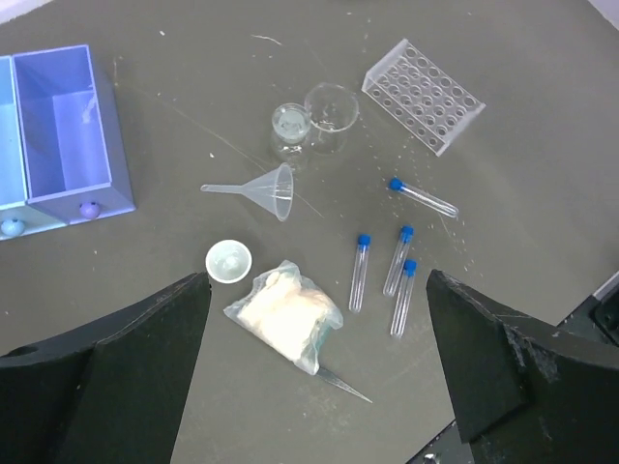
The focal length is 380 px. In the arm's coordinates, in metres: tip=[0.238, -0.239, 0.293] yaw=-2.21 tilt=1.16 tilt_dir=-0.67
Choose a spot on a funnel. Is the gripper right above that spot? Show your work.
Funnel: pixel (269, 190)
Spot straight below the gripper: (300, 320)
Offset right in the image ≈ -0.035 m
Offset up in the image ≈ 0.129 m
Image right, in the arm's axes = (cos(yaw), sin(yaw)) = (cos(-2.21), sin(-2.21)) = (-0.597, -0.803)
Image up, in the arm's axes = (-sin(yaw), cos(yaw)) = (0.803, -0.597)
Move = offset right * image right + offset up * image up = -0.035 * (-0.597, -0.803) + 0.129 * (0.803, -0.597) = (0.124, -0.049) m
Target = tip + move = (0.238, -0.239) + (0.124, -0.049) = (0.362, -0.288) m
Distance to move = sqrt(0.124^2 + (-0.049)^2) = 0.133 m
Lined up (within 0.02 m)? 0.133 >= 0.02, so no
